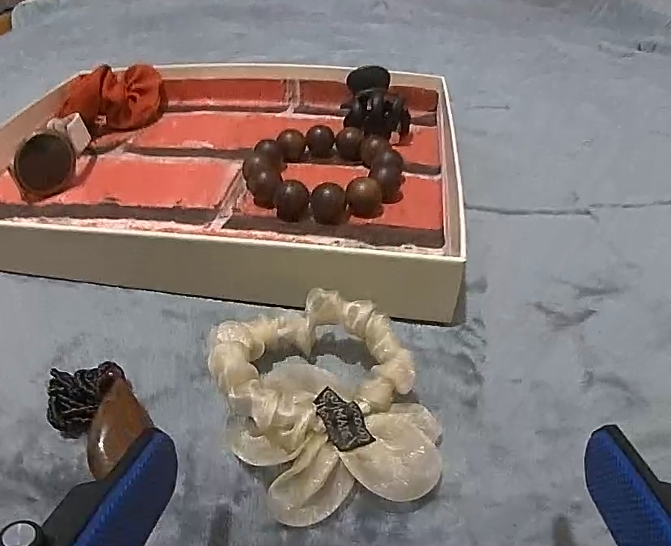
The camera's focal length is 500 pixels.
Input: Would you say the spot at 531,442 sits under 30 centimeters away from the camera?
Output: Yep
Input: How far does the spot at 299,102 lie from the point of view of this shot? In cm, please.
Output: I'd say 39.4 centimeters.
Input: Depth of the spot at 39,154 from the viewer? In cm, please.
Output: Maybe 27.0 centimeters.
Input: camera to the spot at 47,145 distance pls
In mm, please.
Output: 272 millimeters.
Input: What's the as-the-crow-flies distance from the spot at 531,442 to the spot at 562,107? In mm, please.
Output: About 371 millimeters.
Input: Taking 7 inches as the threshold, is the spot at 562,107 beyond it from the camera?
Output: Yep
